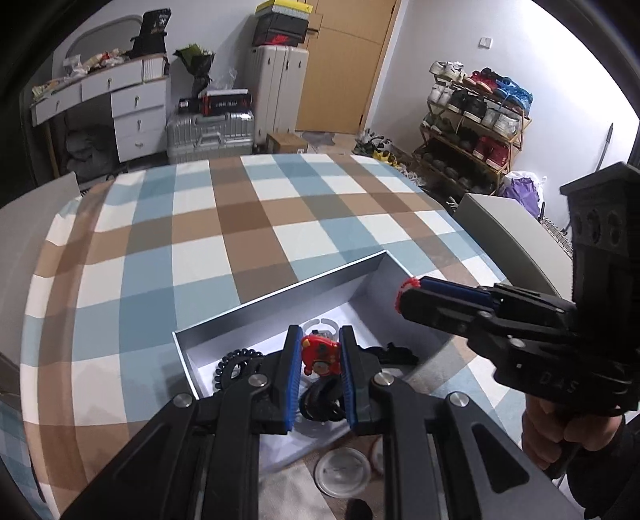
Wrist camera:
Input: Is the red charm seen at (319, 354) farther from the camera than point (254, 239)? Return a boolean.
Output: false
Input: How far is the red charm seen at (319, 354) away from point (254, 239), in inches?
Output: about 7.9 in
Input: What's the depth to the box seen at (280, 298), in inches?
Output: about 6.5 in
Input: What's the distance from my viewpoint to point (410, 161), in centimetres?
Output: about 166.7 cm
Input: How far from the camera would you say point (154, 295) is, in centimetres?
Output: about 20.2 cm
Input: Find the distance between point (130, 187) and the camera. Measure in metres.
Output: about 0.309 m
